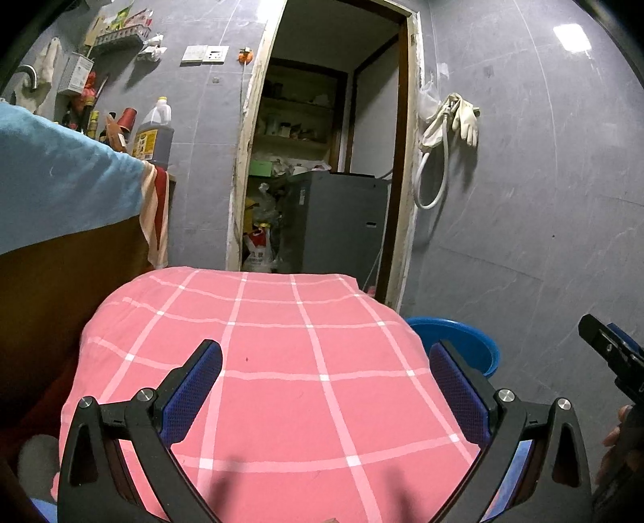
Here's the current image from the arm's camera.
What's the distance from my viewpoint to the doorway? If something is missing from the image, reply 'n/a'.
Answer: 2092 millimeters
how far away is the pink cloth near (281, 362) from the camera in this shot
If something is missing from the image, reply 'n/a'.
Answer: 248 millimeters
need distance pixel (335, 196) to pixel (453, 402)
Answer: 1273 millimeters
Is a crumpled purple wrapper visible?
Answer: no
